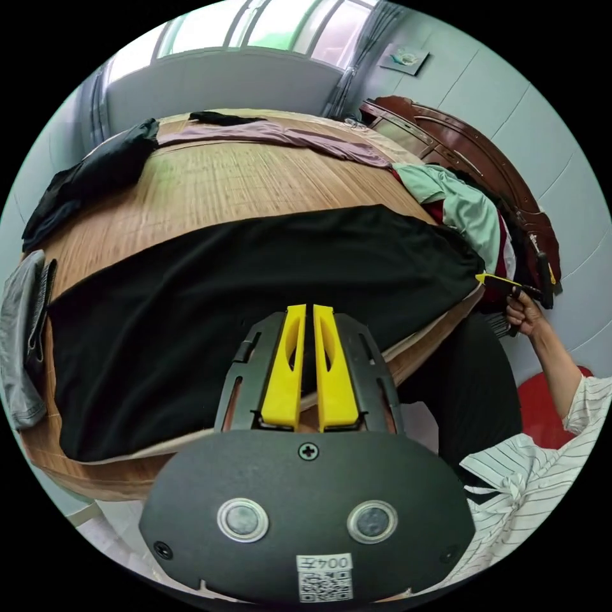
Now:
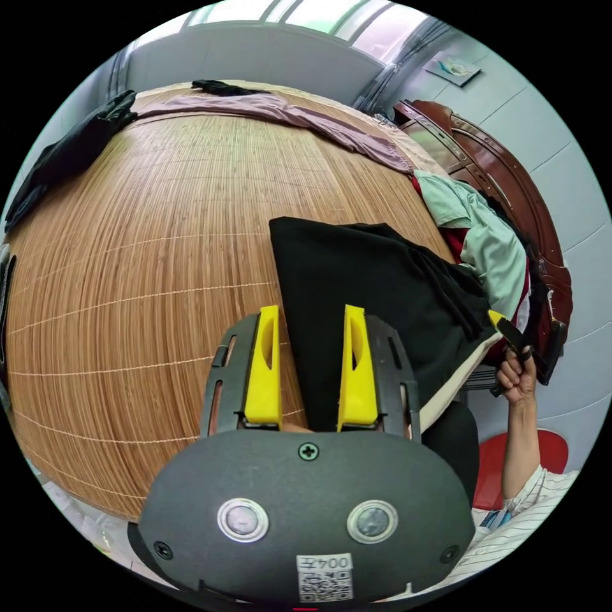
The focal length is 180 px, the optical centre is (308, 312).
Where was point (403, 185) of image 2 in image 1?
[387, 178]
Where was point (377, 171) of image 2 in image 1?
[365, 171]
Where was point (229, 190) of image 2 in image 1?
[285, 195]
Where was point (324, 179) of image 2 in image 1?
[336, 184]
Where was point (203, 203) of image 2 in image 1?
[273, 203]
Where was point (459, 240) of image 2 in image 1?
[439, 209]
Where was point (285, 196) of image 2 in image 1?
[319, 197]
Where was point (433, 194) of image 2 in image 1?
[411, 180]
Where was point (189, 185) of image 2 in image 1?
[255, 192]
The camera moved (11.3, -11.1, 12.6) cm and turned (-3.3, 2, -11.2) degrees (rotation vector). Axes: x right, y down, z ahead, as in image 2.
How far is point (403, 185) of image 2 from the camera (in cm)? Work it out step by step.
Match in image 1: (387, 178)
Lens distortion: too large to triangulate
Depth: about 51.2 cm
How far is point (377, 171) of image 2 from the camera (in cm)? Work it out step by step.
Match in image 1: (365, 171)
Lens distortion: too large to triangulate
Depth: about 45.7 cm
